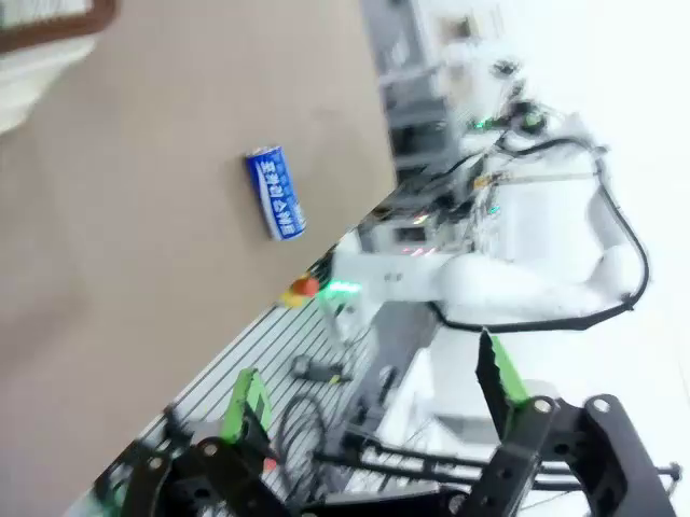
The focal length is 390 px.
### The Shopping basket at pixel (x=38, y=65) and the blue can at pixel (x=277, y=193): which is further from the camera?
blue can

